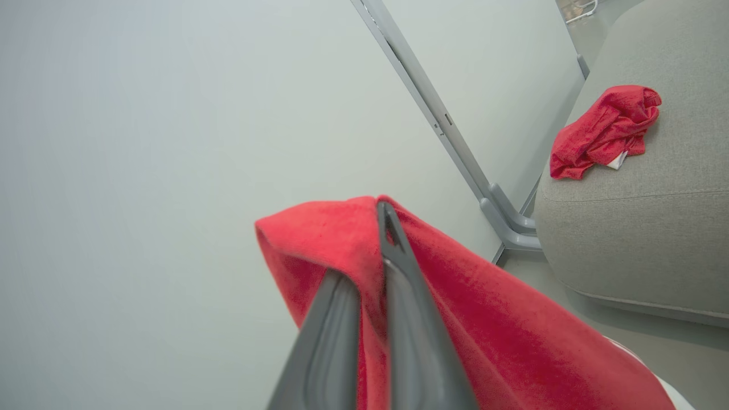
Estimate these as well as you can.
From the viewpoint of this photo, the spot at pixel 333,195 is 22 inches away.
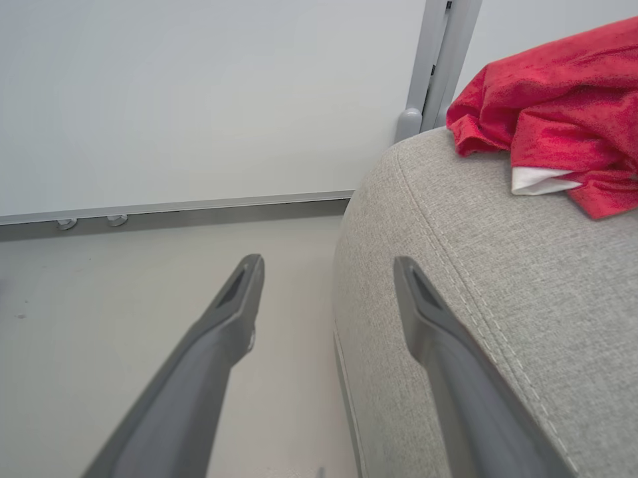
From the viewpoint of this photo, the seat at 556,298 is 6 inches away.
